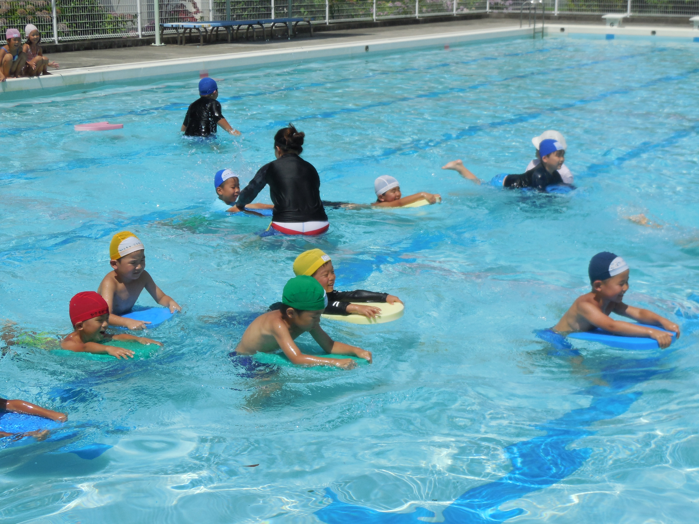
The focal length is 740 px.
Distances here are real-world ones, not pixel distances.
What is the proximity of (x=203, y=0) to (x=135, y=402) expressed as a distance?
61.4ft

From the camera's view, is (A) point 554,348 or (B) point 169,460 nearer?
(B) point 169,460

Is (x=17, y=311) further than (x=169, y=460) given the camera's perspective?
Yes

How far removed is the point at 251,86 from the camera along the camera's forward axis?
1551cm

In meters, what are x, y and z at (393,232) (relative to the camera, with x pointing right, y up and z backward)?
(0.45, 0.30, -7.57)

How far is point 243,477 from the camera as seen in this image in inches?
145

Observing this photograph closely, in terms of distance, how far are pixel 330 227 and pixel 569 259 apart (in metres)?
2.36

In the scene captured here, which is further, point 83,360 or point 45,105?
point 45,105

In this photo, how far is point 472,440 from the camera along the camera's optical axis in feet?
13.1

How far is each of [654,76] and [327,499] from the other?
16.0m

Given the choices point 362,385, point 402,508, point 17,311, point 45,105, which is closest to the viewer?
point 402,508

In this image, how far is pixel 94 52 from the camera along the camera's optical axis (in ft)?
58.1

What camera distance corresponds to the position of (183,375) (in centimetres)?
468

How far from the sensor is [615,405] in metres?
4.23

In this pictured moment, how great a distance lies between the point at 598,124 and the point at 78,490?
1092 cm

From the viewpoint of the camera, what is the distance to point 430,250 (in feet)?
23.2

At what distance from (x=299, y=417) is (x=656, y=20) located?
2612cm

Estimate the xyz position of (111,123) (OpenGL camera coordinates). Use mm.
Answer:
(-3819, 2220, -11930)

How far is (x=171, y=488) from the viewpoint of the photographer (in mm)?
3551

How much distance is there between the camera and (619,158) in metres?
10.2

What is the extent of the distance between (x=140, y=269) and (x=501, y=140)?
24.8 ft

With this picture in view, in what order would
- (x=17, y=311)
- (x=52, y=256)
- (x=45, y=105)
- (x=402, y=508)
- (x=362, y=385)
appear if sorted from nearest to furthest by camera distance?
(x=402, y=508) → (x=362, y=385) → (x=17, y=311) → (x=52, y=256) → (x=45, y=105)

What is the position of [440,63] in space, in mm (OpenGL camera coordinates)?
(2334, 5094, -19031)
